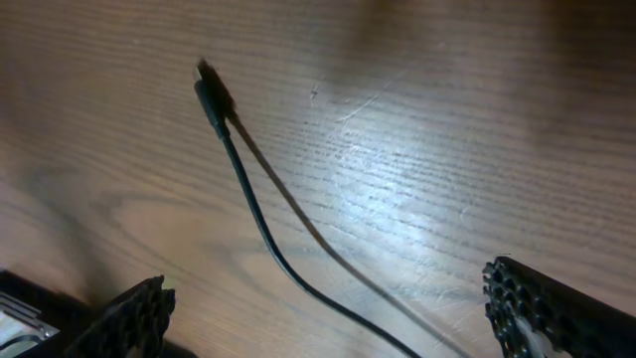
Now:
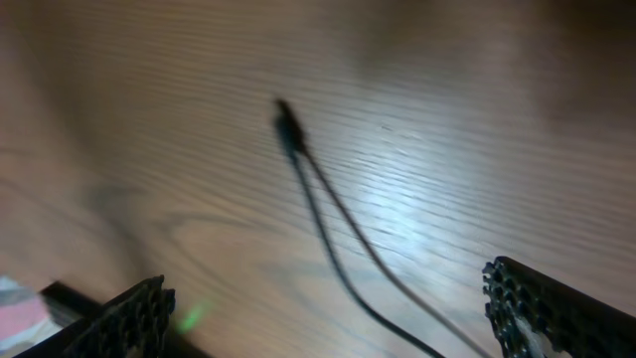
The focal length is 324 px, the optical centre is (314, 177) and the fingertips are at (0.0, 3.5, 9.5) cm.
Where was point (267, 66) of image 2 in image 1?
[186, 25]
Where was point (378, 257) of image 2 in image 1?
[317, 232]
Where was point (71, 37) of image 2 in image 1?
out of view
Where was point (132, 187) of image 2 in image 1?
[65, 166]
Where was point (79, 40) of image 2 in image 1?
out of view
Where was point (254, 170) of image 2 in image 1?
[187, 144]
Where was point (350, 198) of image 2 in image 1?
[284, 171]
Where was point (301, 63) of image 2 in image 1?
[221, 21]
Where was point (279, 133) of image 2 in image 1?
[202, 100]
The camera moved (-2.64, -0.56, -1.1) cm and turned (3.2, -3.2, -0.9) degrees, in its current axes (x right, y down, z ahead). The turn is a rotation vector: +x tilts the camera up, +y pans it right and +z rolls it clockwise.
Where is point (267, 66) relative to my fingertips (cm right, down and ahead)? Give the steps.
In image 1: (186, 25)
Lens distortion: small
With the camera's turn undone = (186, 25) rotated by (-3.2, 3.2, 0.9) degrees = (211, 48)
Disparity in x = 211 - 267 = -56 px
Pixels from centre = 211 - 314 = -103 px
Depth = (focal length * move right - pixels from centre * move ahead) / disparity = (324 * (-2.64) - (-103) * (-1.1)) / (-56) = (-855.36 - 113.3) / (-56) = -968.66 / (-56) = 17.3 cm
Right of the camera = (x - centre x) * depth / focal length = (267 - 314) * 17.3 / 324 = -2.5 cm
Down from the camera = (y - centre y) * depth / focal length = (66 - 177) * 17.3 / 324 = -5.9 cm
From the fingertips = (right, down, depth) - fingertips = (-2.5, -5.9, 17.3) - (0.0, 3.5, 9.5) = (-2.5, -9.4, 7.8) cm
Between the fingers? no
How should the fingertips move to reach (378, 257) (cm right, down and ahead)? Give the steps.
In image 1: (317, 232)
Lens distortion: small
With the camera's turn undone = (317, 232) rotated by (-3.2, 3.2, 0.9) degrees = (334, 251)
Disparity in x = 334 - 378 = -44 px
Pixels from centre = 334 - 314 = 20 px
Depth = (focal length * move right - pixels from centre * move ahead) / disparity = (324 * (-2.64) - 20 * (-1.1)) / (-44) = (-855.36 - (-22)) / (-44) = -833.36 / (-44) = 18.9 cm
Right of the camera = (x - centre x) * depth / focal length = (378 - 314) * 18.9 / 324 = 3.7 cm
Down from the camera = (y - centre y) * depth / focal length = (257 - 177) * 18.9 / 324 = 4.7 cm
From the fingertips = (right, down, depth) - fingertips = (3.7, 4.7, 18.9) - (0.0, 3.5, 9.5) = (3.7, 1.2, 9.4) cm
Between the fingers? no
